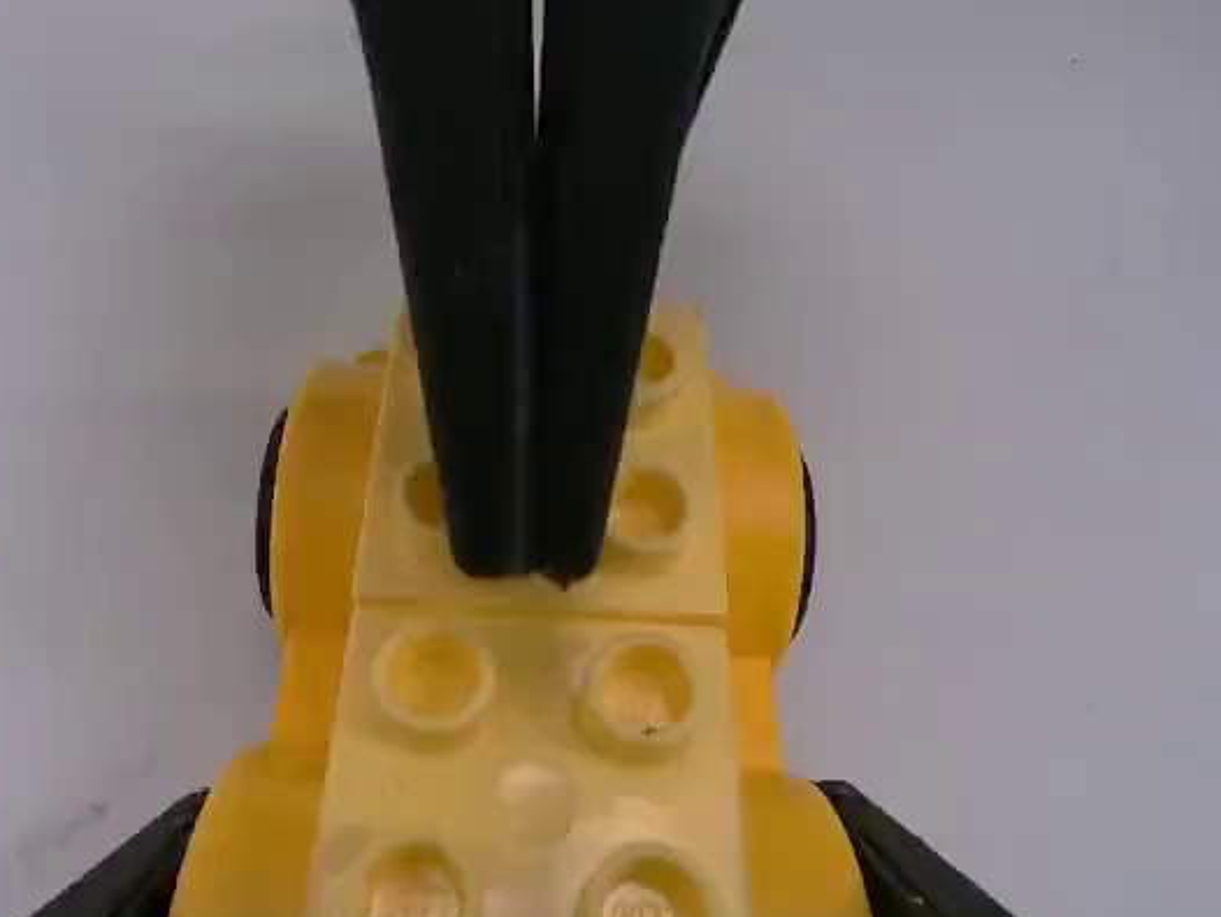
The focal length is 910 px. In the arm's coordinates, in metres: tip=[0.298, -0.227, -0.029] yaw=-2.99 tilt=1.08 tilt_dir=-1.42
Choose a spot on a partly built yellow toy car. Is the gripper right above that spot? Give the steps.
Partly built yellow toy car: at (528, 755)
Where the gripper would land: (516, 836)
Gap right in the image: about 0.002 m
Gap up in the image: about -0.003 m
Image right, in the arm's axes = (cos(yaw), sin(yaw)) = (cos(-2.99), sin(-2.99)) = (-0.989, -0.151)
Image up, in the arm's axes = (-sin(yaw), cos(yaw)) = (0.151, -0.989)
Move = gap right * image right + gap up * image up = 0.002 * (-0.989, -0.151) + (-0.003) * (0.151, -0.989) = (-0.002, 0.003) m
New position = tip + move = (0.298, -0.227) + (-0.002, 0.003) = (0.296, -0.224) m
Distance to move = sqrt((-0.002)^2 + 0.003^2) = 0.004 m
Lined up (within 0.02 m)? 0.004 < 0.02, so yes
